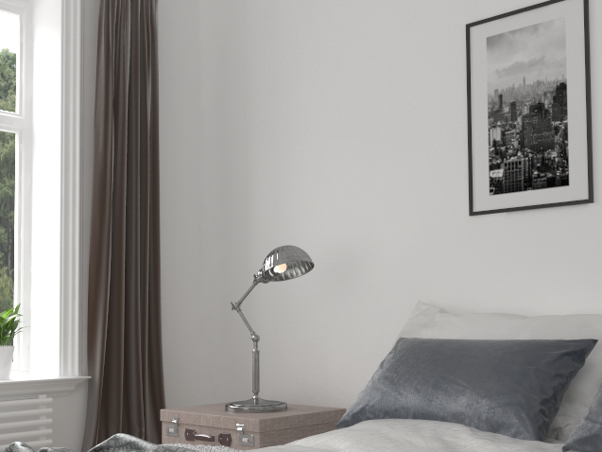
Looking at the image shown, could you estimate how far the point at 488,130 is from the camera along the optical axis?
344 centimetres

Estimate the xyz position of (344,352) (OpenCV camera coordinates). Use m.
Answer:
(0.20, 0.59, 3.91)

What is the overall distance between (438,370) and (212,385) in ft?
6.69

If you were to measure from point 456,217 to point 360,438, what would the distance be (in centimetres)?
125

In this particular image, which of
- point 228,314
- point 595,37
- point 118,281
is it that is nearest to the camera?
point 595,37

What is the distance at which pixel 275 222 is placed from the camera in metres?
4.31

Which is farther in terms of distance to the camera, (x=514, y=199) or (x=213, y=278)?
(x=213, y=278)

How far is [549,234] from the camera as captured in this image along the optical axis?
10.5 ft

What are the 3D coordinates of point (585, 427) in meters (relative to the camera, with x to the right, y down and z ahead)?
(0.81, 0.57, 2.31)

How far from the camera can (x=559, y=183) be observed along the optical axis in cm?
319

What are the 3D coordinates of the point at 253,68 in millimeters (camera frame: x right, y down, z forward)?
(-247, -829, 4516)

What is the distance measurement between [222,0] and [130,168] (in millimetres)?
1114

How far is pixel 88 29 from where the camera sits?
171 inches

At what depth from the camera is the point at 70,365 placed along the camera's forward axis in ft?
13.5

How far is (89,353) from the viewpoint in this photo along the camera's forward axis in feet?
13.5

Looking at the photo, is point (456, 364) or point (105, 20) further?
point (105, 20)

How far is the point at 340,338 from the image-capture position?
3935 millimetres

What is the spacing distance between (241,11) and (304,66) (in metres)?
0.62

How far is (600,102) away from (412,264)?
1.05 m

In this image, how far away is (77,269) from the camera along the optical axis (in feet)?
13.7

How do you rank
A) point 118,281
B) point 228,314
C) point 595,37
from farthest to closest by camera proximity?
point 228,314
point 118,281
point 595,37

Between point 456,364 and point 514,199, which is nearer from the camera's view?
point 456,364

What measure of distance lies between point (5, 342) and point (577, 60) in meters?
2.85
